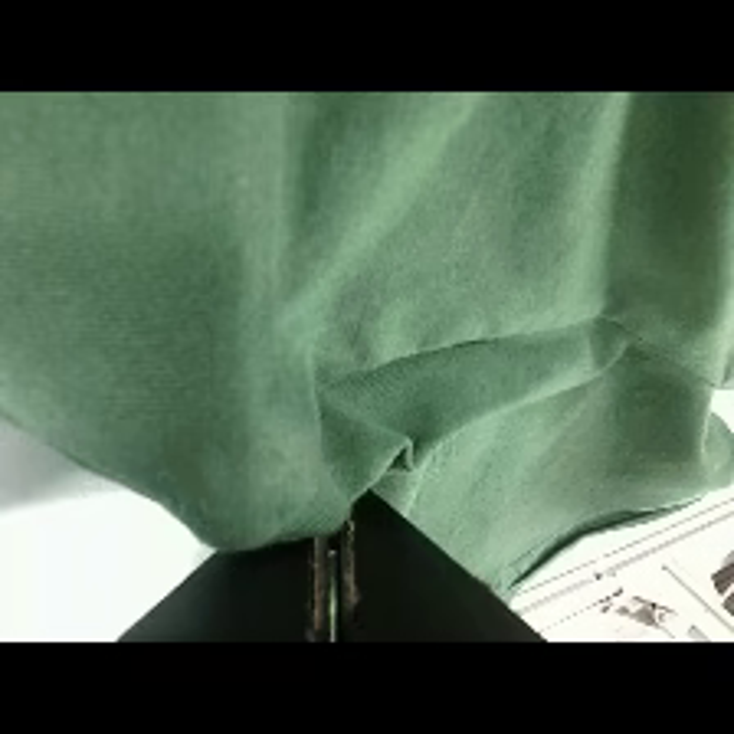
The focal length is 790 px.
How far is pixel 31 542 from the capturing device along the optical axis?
0.143 meters

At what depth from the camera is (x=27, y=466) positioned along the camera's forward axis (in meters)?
0.131

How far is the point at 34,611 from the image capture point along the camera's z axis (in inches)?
6.11

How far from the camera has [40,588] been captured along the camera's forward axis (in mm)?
152

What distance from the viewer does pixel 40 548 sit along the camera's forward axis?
0.145 metres
